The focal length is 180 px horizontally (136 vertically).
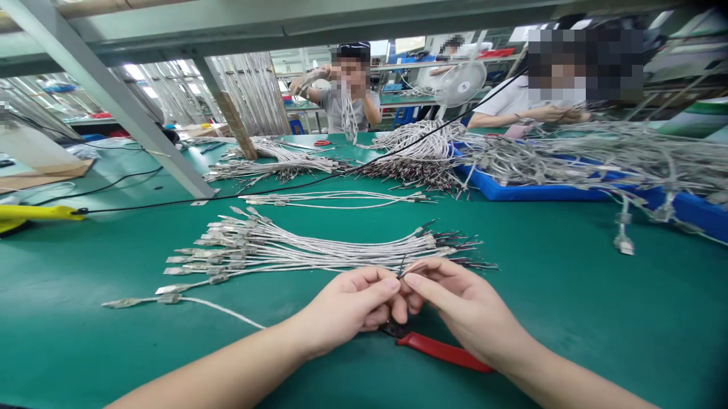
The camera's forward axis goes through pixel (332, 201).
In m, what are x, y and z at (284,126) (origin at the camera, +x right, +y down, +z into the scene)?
(-0.512, -1.066, 1.907)

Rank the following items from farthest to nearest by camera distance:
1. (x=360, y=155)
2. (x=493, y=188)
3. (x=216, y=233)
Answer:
(x=360, y=155), (x=493, y=188), (x=216, y=233)

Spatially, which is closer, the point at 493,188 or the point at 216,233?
the point at 216,233

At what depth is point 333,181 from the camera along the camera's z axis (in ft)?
1.844

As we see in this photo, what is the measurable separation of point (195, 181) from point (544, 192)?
2.909 ft

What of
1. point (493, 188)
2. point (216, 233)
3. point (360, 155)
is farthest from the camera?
point (360, 155)

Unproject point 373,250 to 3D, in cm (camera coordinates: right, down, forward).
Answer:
(7.6, 12.0, 32.4)

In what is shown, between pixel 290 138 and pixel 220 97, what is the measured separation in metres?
1.661

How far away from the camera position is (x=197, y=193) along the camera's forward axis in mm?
515

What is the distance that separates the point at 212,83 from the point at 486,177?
0.870 meters

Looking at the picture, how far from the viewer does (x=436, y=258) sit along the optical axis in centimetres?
20.6

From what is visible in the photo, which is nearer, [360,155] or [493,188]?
[493,188]

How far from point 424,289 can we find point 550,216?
21.58 inches

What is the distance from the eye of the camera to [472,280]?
0.182 metres

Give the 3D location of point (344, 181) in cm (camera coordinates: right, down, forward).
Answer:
(3.8, -8.3, 55.8)

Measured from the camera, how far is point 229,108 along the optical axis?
0.614 metres

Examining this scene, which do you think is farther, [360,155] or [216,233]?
[360,155]

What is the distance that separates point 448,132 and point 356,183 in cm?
46.7

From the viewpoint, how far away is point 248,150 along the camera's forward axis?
2.473 ft

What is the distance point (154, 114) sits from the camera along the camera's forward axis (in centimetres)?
180.4

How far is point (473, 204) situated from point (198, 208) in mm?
742

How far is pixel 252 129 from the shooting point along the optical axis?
78.43 inches

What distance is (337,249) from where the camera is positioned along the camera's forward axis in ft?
1.092
